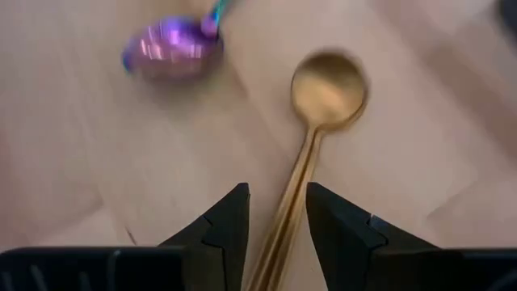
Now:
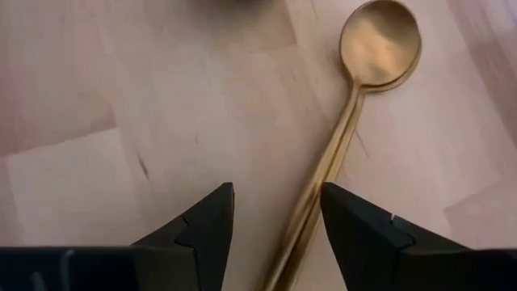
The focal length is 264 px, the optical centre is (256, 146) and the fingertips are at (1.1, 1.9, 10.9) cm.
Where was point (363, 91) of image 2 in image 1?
[319, 131]
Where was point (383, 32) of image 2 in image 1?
[330, 81]
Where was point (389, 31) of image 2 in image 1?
[335, 79]
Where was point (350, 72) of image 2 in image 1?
[305, 117]
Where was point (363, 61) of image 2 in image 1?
[315, 107]
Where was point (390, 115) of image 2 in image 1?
[349, 147]
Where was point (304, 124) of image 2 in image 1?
[268, 165]
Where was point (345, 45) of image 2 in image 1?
[296, 95]
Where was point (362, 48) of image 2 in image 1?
[312, 96]
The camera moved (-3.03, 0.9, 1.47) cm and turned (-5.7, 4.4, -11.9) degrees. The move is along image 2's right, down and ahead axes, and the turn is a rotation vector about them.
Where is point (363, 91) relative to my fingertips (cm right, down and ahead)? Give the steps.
Same point in image 1: (319, 131)
Lens distortion: small
Corrected for the turn = (319, 131) rotated by (5.7, -4.4, 11.9) degrees = (303, 116)
Disparity in x = 303 − 363 = -60 px
Pixels from centre = 303 − 256 = 47 px
Depth = (focal length × move right − pixels from centre × move ahead) ÷ disparity = (264 × (-3.03) − 47 × 1.47) ÷ (-60) = (-799.92 − 69.09) ÷ (-60) = -869.01 ÷ (-60) = 14.5 cm
Right of the camera = (x − centre x) × depth ÷ focal length = (363 − 256) × 14.5 ÷ 264 = 5.9 cm
Down from the camera = (y − centre y) × depth ÷ focal length = (91 − 146) × 14.5 ÷ 264 = -3.0 cm
From the fingertips = (right, down, depth) − fingertips = (5.9, -3.0, 14.5) − (1.1, 1.9, 10.9) = (4.8, -4.9, 3.6) cm
If I closed now, would that point be between the fingertips? no
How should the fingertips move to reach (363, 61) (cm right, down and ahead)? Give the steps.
Same point in image 1: (315, 107)
Lens distortion: small
Corrected for the turn = (315, 107) rotated by (5.7, -4.4, 11.9) degrees = (304, 92)
Disparity in x = 304 − 363 = -59 px
Pixels from centre = 304 − 256 = 48 px
Depth = (focal length × move right − pixels from centre × move ahead) ÷ disparity = (264 × (-3.03) − 48 × 1.47) ÷ (-59) = (-799.92 − 70.56) ÷ (-59) = -870.48 ÷ (-59) = 14.8 cm
Right of the camera = (x − centre x) × depth ÷ focal length = (363 − 256) × 14.8 ÷ 264 = 6.0 cm
Down from the camera = (y − centre y) × depth ÷ focal length = (61 − 146) × 14.8 ÷ 264 = -4.8 cm
From the fingertips = (right, down, depth) − fingertips = (6.0, -4.8, 14.8) − (1.1, 1.9, 10.9) = (4.9, -6.7, 3.9) cm
If I closed now, would that point be between the fingertips? no
